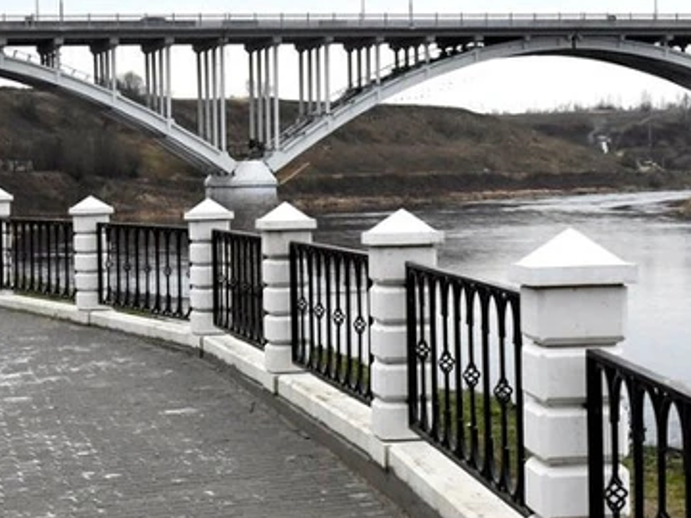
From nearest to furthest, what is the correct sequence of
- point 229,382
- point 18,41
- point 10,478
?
point 10,478 < point 229,382 < point 18,41

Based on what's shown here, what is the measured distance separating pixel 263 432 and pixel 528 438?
150 inches

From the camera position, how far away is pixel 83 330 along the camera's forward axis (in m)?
13.7

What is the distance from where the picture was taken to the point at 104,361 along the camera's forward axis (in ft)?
38.0

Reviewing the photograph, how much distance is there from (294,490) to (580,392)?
9.06 feet

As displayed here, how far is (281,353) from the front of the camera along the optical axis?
9.58 m

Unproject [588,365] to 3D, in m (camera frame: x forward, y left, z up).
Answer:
(4.67, -0.76, -0.33)

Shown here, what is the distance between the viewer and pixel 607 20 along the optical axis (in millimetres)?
54371

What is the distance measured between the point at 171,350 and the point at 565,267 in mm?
7903

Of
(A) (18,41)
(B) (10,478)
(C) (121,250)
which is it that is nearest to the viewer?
(B) (10,478)

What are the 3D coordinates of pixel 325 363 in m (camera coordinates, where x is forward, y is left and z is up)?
(9.31, 0.13, -0.65)

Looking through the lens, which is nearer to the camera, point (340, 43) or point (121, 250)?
point (121, 250)

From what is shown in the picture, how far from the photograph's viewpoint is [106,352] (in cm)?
1215

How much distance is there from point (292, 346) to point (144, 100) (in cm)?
4605

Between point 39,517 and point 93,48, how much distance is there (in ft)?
154

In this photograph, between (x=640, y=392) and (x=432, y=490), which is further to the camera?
(x=432, y=490)

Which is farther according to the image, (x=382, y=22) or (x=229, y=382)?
(x=382, y=22)

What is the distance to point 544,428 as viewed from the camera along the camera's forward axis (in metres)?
4.78

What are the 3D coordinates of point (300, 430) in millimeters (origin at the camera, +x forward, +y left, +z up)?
(8616, 260, -988)

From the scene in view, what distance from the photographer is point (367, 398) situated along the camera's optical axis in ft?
27.5

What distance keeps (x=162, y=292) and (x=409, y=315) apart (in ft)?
24.0

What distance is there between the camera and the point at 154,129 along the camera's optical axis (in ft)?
167

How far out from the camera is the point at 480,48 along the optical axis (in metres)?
53.7
